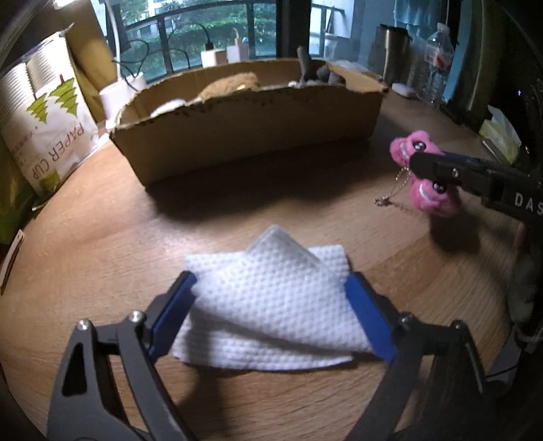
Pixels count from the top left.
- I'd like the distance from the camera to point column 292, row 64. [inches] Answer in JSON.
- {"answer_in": 8.8}
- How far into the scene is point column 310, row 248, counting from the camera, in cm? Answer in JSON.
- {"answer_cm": 13.4}
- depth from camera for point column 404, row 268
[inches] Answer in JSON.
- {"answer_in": 4.8}
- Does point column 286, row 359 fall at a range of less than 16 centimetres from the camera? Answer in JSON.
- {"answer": true}
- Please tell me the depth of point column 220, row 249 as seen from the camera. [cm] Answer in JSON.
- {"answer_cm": 13.4}
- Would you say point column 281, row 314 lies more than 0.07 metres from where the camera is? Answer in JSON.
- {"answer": true}
